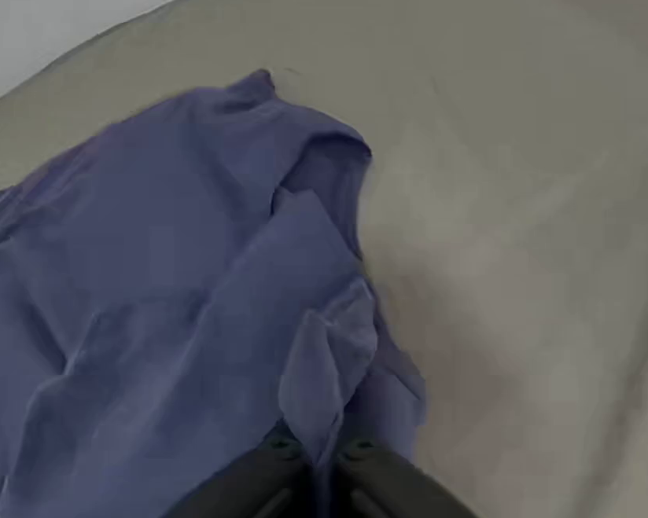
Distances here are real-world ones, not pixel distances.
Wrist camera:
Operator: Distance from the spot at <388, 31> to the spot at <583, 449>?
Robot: 38.7 cm
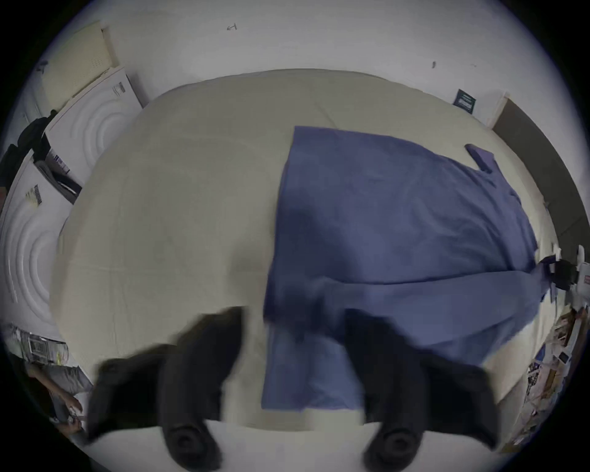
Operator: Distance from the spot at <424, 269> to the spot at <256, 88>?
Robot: 58.7 cm
